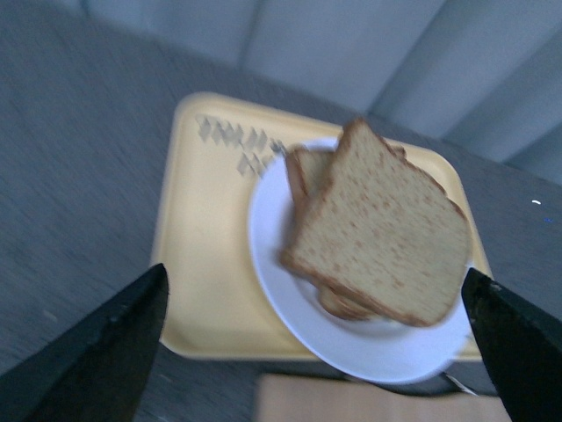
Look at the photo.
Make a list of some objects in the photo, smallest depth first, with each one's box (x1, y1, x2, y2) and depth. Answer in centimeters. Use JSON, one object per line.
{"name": "bread slice", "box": [280, 119, 471, 326], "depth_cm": 24.2}
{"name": "white plate", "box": [249, 158, 471, 384], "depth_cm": 25.0}
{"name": "bread slice", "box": [285, 146, 406, 320], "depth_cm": 26.8}
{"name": "beige plastic tray", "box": [151, 93, 491, 360], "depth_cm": 31.6}

